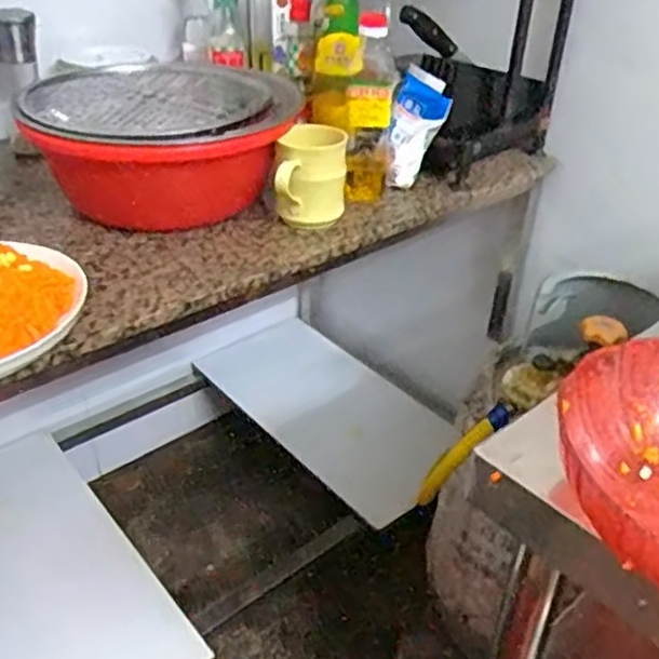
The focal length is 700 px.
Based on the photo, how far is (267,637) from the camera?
4.116 ft

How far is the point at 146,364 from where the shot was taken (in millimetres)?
1487

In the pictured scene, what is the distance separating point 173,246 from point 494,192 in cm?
47.8

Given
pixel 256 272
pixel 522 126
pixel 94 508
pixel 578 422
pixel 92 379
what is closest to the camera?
pixel 578 422

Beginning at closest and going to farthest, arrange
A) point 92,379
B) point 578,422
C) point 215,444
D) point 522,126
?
1. point 578,422
2. point 522,126
3. point 92,379
4. point 215,444

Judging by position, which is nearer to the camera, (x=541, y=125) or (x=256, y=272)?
(x=256, y=272)

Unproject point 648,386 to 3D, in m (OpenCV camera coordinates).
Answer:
(0.241, 0.043, 0.530)

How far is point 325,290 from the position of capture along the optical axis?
164.3cm

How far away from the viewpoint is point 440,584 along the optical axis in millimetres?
1126

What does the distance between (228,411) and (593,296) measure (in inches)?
38.42

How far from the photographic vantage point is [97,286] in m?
0.722

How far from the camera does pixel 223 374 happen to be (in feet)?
5.091

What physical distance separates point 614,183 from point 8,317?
2.974 ft

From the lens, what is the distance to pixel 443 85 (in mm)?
933

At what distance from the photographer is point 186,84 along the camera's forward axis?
0.905 meters

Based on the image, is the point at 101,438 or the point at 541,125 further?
the point at 101,438

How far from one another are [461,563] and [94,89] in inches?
33.75

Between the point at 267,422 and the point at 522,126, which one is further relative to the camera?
the point at 267,422

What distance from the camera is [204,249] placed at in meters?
0.801

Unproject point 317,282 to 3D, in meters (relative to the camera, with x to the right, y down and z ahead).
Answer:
(-0.029, -0.110, 1.646)

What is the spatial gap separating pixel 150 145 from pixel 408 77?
1.300ft

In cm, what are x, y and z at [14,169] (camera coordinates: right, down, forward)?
(-44.0, -22.4, 98.4)

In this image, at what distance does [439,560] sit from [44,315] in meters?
0.768
